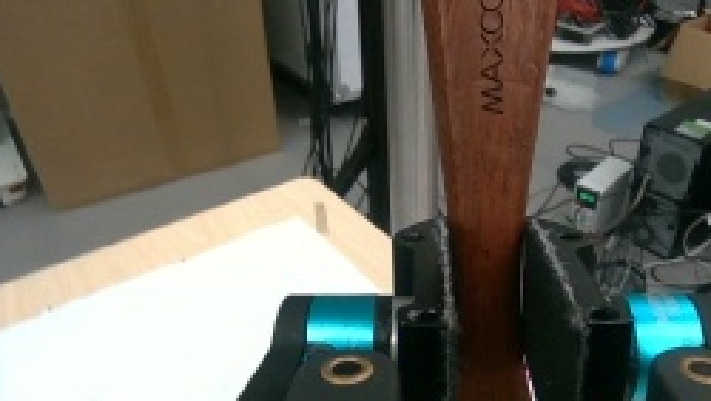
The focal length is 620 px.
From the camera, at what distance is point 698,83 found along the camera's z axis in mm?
2382

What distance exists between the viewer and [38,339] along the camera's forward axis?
22.45 inches

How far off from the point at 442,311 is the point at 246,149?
2.16 meters

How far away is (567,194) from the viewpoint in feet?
6.43

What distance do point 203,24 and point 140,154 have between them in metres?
0.45

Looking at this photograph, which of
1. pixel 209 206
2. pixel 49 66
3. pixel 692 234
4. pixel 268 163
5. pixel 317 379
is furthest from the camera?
pixel 268 163

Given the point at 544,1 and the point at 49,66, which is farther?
the point at 49,66

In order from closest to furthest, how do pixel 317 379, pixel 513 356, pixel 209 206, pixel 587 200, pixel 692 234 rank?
pixel 317 379 < pixel 513 356 < pixel 692 234 < pixel 587 200 < pixel 209 206

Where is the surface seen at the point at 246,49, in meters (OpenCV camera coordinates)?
(-0.334, -0.468, 2.027)

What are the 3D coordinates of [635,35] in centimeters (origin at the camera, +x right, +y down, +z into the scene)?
(132.6, -78.1, 285.5)

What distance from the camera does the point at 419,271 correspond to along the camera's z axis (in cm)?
8.8

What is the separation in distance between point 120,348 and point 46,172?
5.093 feet

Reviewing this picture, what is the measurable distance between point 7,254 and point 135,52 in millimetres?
665

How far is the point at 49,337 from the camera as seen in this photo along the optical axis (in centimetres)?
57.4

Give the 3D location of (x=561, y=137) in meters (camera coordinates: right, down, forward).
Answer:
(0.786, -0.238, 2.304)

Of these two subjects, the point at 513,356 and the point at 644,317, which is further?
the point at 513,356

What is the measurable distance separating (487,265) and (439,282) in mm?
18

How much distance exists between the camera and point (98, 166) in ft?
6.51

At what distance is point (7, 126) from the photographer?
88.48 inches

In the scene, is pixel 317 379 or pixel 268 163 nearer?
pixel 317 379

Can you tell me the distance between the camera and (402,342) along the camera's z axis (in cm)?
7.5

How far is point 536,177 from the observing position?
2.06 meters

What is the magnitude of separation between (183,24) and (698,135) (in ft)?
4.76
